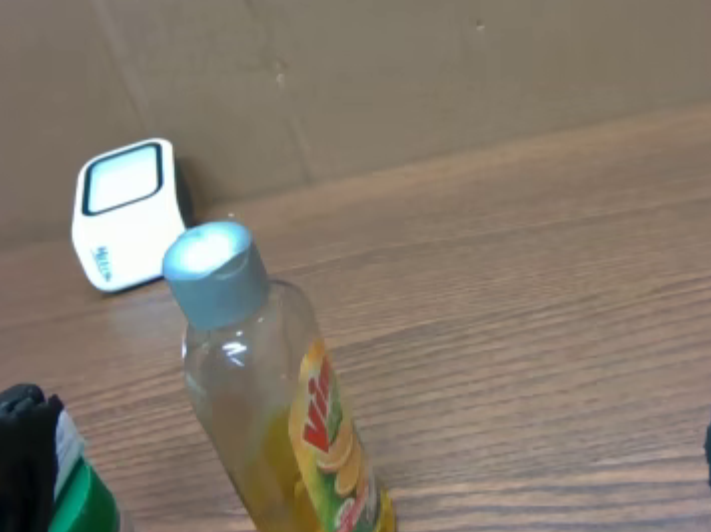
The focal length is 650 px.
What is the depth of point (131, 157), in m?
0.598
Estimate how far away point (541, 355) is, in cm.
36.0
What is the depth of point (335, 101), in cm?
62.2
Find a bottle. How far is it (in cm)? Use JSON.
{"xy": [273, 415], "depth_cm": 22.2}
